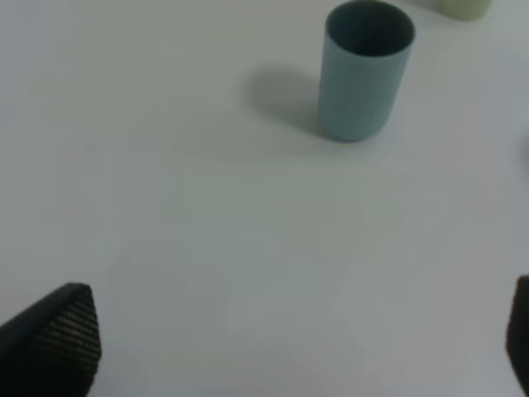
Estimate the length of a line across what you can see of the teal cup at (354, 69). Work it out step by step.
True span ≈ 6.1 cm
Edges: (321, 66), (402, 74)
Apparent span = √((402 − 321)² + (74 − 66)²) = 81 px
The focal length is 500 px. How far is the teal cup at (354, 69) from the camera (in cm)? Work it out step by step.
Depth = focal length × true span / apparent span = 500 × 6.1 / 81 = 37.7 cm
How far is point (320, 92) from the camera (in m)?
0.417
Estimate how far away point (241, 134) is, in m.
0.431
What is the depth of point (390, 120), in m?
0.442
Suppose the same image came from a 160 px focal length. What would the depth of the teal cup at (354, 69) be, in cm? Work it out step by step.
Depth = focal length × true span / apparent span = 160 × 6.1 / 81 = 12.0 cm
